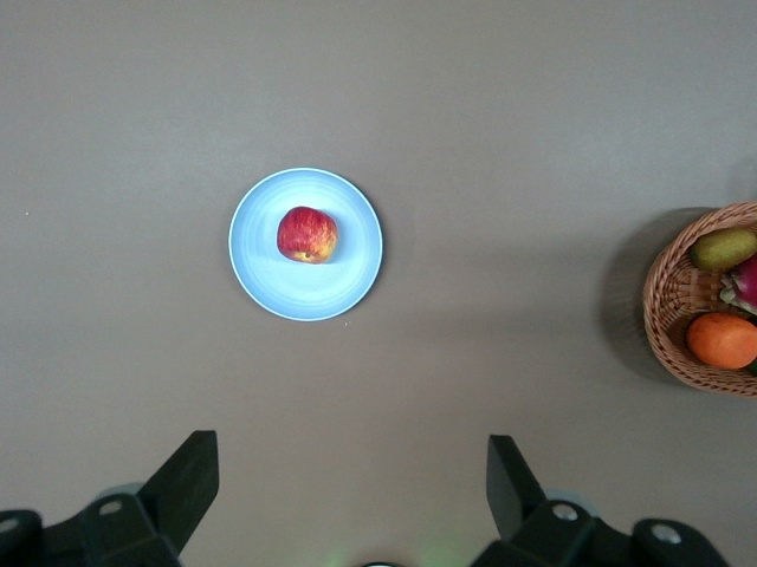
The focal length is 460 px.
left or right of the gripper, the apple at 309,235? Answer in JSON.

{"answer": "left"}

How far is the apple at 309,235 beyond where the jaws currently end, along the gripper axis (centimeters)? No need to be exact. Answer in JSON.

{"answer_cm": 38}

